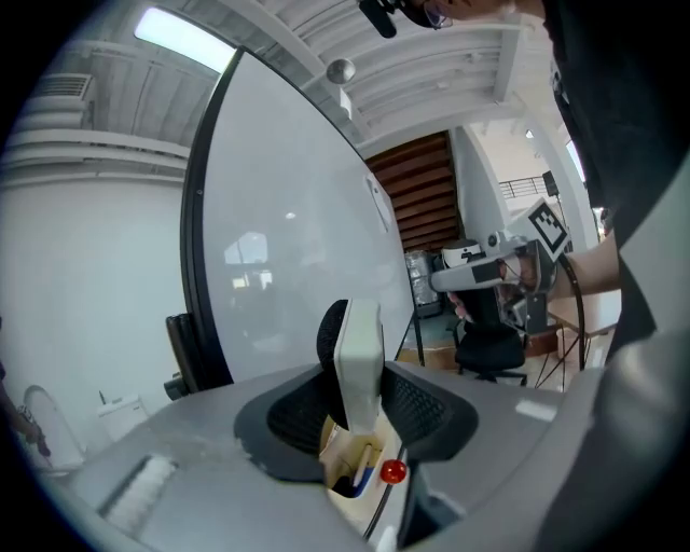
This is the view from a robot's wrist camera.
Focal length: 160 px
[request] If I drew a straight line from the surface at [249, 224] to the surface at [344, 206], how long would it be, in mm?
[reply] 307 millimeters
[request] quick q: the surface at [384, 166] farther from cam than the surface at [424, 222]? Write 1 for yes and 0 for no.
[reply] 0
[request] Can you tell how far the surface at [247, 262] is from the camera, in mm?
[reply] 170 millimeters
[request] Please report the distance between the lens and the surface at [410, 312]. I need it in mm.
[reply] 1027 millimeters
